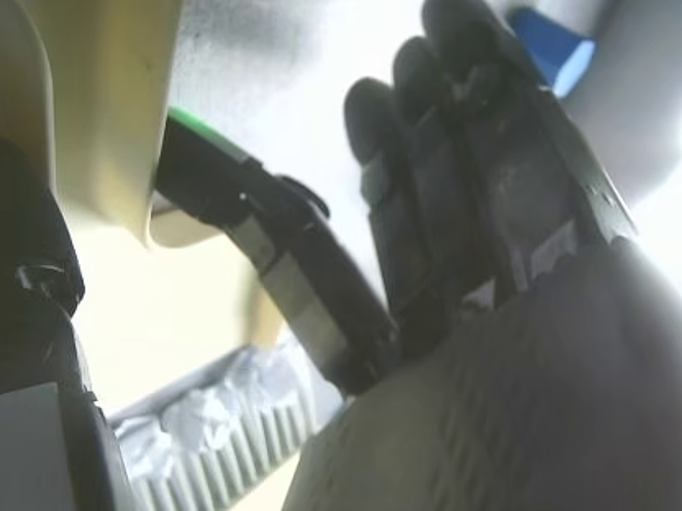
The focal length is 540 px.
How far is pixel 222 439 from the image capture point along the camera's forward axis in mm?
255

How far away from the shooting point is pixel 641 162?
37.9 centimetres

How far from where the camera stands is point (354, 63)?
196mm

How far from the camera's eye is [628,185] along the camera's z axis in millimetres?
394

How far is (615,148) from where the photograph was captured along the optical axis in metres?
0.388

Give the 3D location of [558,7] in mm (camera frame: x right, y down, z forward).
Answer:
(118, -136, 283)

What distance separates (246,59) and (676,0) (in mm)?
309

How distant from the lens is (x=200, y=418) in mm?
252

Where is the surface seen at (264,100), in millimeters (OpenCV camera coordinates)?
(-24, -49, 177)

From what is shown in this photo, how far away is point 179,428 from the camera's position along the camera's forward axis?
0.253m

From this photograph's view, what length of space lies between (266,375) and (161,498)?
78 mm

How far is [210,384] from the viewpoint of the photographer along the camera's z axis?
0.268 meters

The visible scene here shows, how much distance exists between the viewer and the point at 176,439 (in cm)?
25.4

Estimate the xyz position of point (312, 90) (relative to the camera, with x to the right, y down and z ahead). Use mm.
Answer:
(-9, -57, 190)

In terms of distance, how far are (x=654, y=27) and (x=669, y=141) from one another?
79mm
